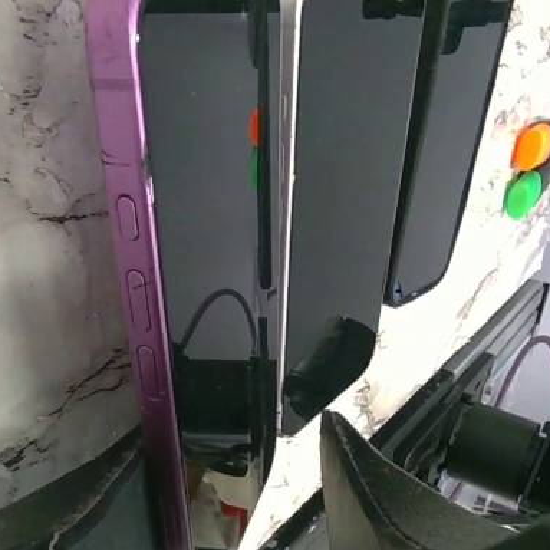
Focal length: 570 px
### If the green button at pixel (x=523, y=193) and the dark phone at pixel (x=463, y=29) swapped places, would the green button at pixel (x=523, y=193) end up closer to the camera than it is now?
yes

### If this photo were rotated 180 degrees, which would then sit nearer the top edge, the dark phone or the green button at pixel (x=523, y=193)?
the green button

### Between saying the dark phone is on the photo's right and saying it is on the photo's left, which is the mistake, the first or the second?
the second

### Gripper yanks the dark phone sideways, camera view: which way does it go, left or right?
left

